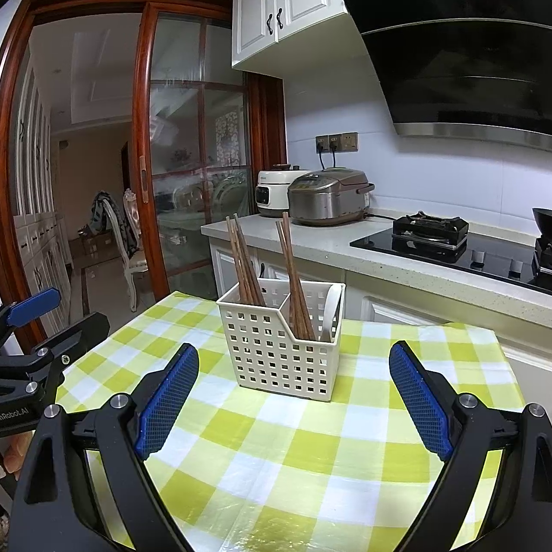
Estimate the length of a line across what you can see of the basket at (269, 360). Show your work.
Actual span ≈ 16.3 cm
Opposite edges: (273, 392), (282, 280)
Span in pixels = √((282 − 273)² + (392 − 280)²) = 112 px
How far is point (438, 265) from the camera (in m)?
0.550
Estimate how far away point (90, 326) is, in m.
0.118
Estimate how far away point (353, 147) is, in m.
1.165
